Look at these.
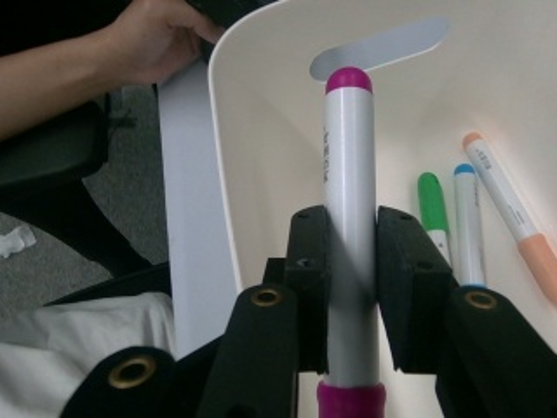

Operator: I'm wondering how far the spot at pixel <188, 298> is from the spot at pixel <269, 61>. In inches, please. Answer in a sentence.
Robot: Going straight from the spot at pixel <269, 61> to the spot at pixel <188, 298> covers 7.3 inches.
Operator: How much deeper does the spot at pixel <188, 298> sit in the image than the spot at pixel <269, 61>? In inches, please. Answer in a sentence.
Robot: From the camera, the spot at pixel <188, 298> is more distant than the spot at pixel <269, 61> by 3.5 inches.
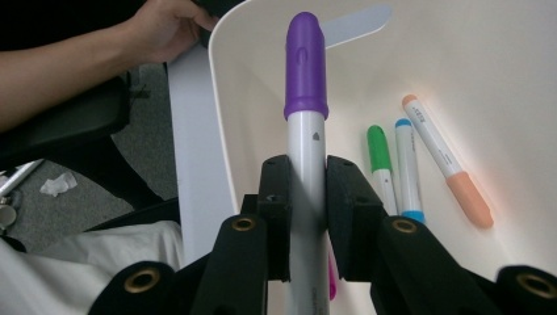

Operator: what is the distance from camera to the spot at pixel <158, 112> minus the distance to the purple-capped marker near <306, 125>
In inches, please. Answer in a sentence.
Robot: The difference in camera distance, the spot at pixel <158, 112> minus the purple-capped marker near <306, 125>, is 44.3 inches.
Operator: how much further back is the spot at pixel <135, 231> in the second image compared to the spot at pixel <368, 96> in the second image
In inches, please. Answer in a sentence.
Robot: The depth offset of the spot at pixel <135, 231> in the second image relative to the spot at pixel <368, 96> in the second image is 4.6 inches.
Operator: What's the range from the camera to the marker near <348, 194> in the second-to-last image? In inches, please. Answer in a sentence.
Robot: The distance between the camera and the marker near <348, 194> in the second-to-last image comes out to 3.9 inches.
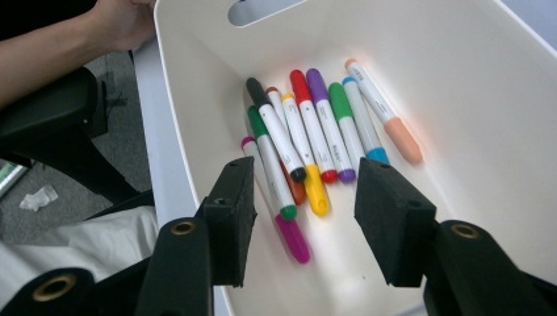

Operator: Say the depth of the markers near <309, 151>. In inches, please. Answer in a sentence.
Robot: The picture puts the markers near <309, 151> at a depth of 10.7 inches.
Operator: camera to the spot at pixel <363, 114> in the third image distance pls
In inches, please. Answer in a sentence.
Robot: Looking through the camera, the spot at pixel <363, 114> in the third image is about 11.0 inches away.
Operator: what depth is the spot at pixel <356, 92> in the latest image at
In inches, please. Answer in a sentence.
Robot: The camera is separated from the spot at pixel <356, 92> in the latest image by 11.4 inches.
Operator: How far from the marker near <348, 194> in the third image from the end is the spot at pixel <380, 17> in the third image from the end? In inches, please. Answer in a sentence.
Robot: The spot at pixel <380, 17> in the third image from the end and the marker near <348, 194> in the third image from the end are 5.7 inches apart.
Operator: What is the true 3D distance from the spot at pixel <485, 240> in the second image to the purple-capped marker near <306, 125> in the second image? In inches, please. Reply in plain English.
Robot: Straight-line distance, the spot at pixel <485, 240> in the second image to the purple-capped marker near <306, 125> in the second image: 8.5 inches.
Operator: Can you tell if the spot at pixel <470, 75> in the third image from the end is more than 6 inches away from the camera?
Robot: Yes.
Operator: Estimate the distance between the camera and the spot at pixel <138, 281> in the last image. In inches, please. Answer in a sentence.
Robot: Along the camera's viewing axis, the spot at pixel <138, 281> in the last image is 2.5 inches out.
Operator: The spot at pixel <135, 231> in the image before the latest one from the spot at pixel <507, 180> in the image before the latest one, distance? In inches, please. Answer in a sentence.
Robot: The distance from the spot at pixel <135, 231> in the image before the latest one to the spot at pixel <507, 180> in the image before the latest one is 16.8 inches.
